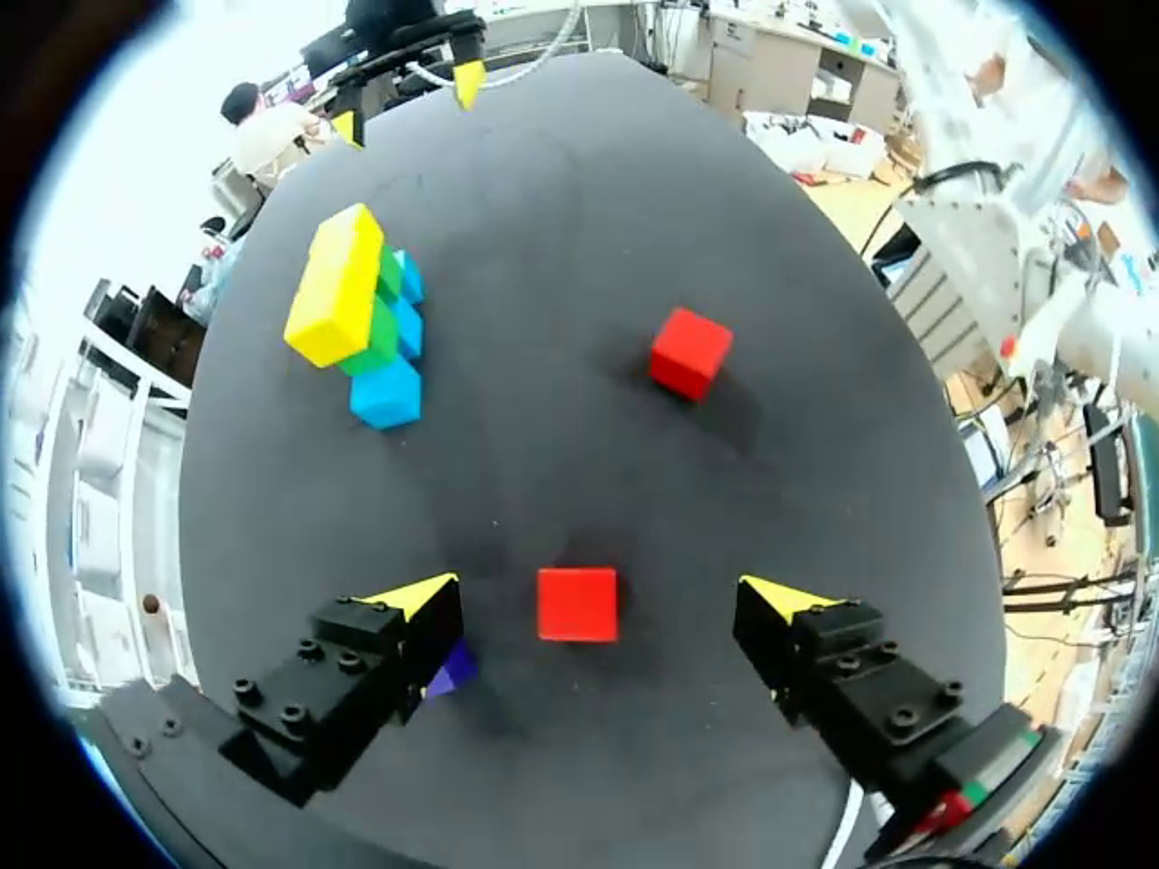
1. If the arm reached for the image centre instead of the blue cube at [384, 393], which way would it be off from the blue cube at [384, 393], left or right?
Right
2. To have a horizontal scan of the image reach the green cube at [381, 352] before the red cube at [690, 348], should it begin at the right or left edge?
Left
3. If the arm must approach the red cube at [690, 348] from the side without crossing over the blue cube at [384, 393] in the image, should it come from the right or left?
Right
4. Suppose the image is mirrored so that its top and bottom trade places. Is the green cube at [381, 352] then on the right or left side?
Left
